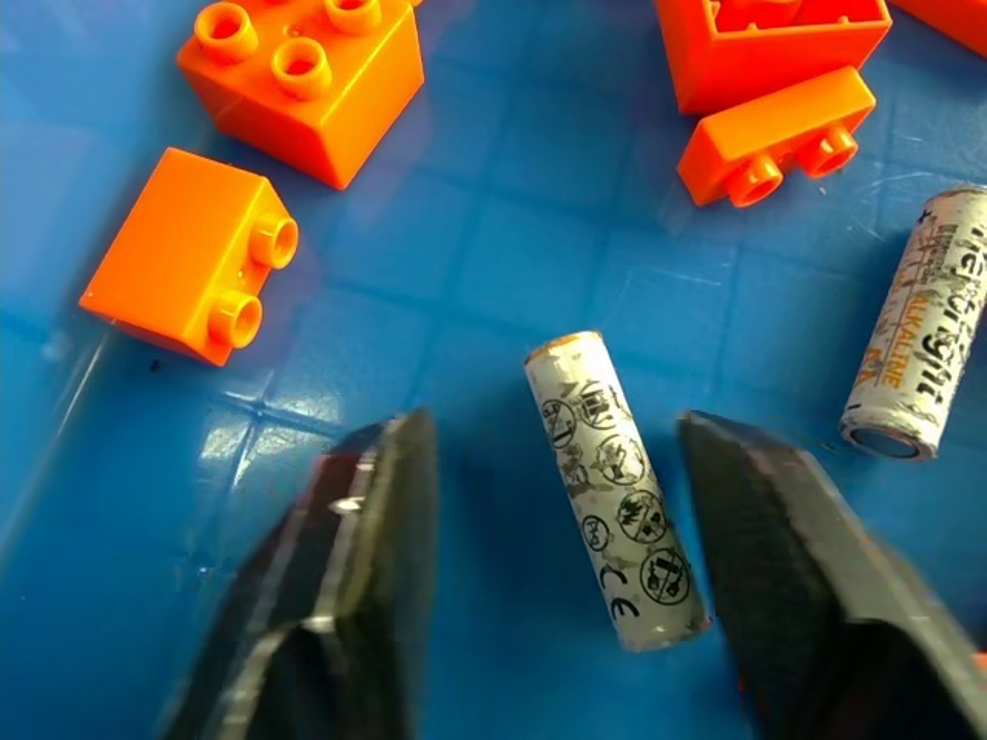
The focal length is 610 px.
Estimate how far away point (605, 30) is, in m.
0.126
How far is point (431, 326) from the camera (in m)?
0.110
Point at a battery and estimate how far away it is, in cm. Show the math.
Pixel: (616, 489)
Opposite edges: (557, 339), (670, 645)
Size in pixels = sqrt((670 - 557)^2 + (645 - 339)^2) = 326 px
Actual size: about 4.6 cm
Distance = focal length * actual size / size in pixels = 610 * 4.6 / 326 = 8.6 cm
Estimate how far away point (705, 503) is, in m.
0.094
